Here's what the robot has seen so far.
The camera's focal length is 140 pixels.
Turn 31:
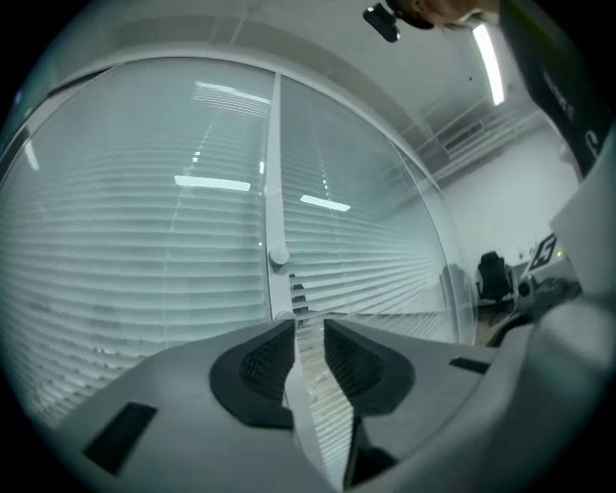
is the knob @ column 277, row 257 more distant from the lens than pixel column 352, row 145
no
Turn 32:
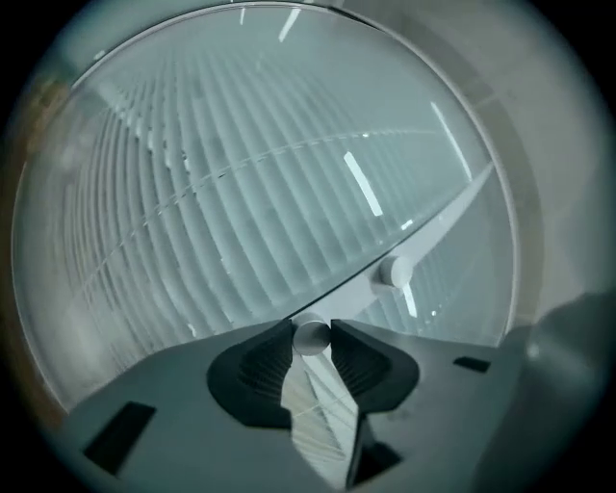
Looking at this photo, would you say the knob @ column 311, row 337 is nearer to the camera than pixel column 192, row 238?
yes
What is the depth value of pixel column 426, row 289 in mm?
209 mm
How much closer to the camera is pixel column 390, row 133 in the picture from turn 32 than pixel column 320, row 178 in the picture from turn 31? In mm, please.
200 mm
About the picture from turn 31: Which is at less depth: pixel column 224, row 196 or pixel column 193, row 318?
pixel column 193, row 318
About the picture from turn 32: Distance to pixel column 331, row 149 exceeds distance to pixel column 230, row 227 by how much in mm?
34 mm
